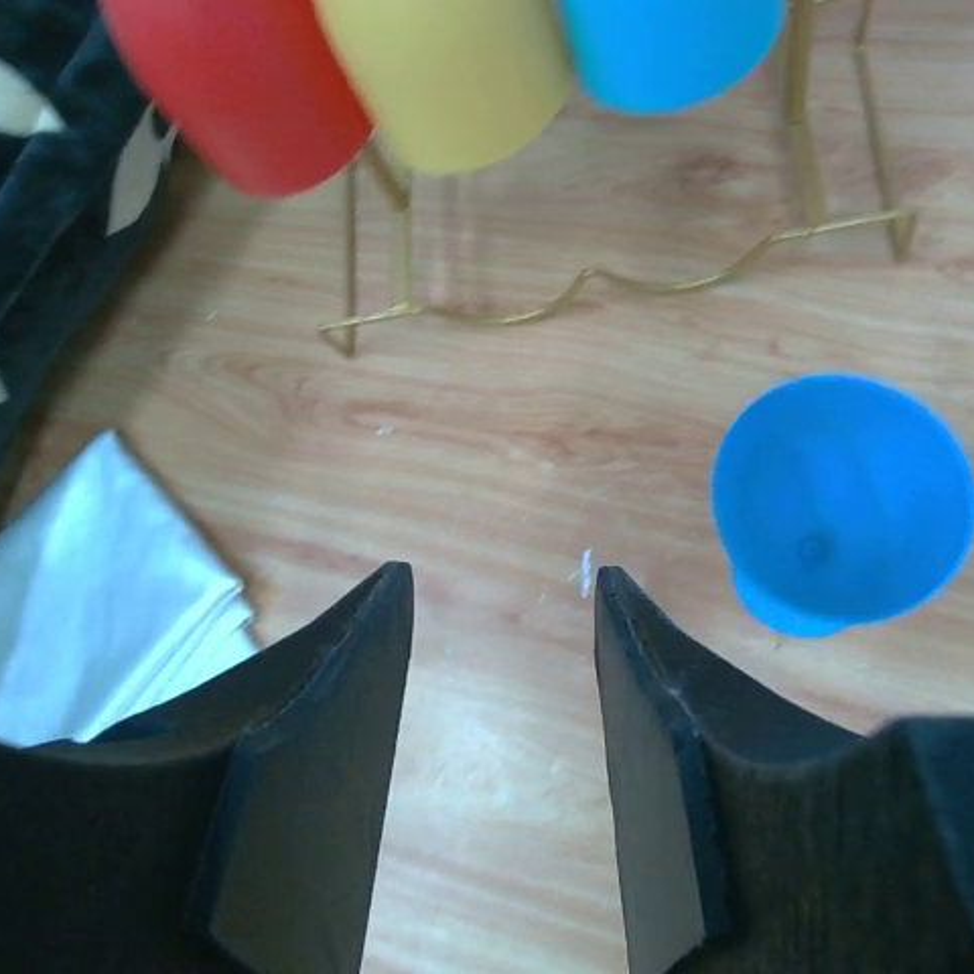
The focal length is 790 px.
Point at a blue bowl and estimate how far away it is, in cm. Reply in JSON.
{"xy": [855, 455], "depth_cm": 28.3}
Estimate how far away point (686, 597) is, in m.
0.423
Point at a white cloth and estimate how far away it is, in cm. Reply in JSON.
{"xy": [98, 609], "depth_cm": 49.2}
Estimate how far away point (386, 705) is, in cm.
12.0
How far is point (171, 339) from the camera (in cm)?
55.0
